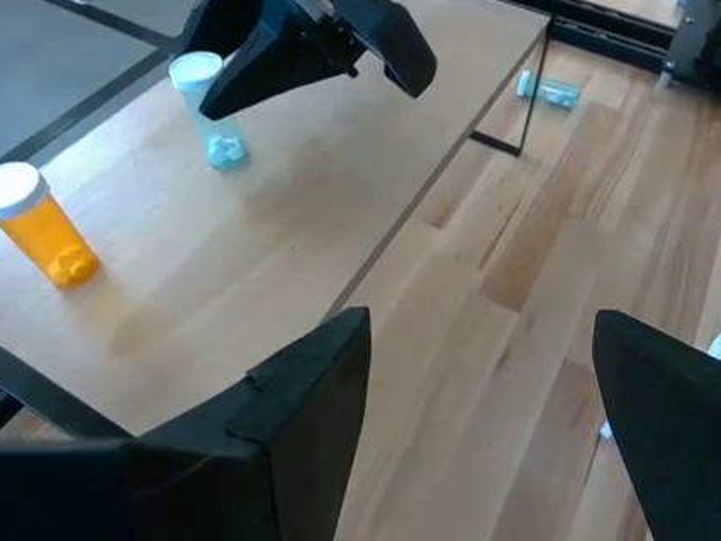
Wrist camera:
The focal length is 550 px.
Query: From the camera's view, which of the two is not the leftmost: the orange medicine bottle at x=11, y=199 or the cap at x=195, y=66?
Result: the cap
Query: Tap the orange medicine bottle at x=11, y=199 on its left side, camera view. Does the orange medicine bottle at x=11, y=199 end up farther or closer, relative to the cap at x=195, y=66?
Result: closer
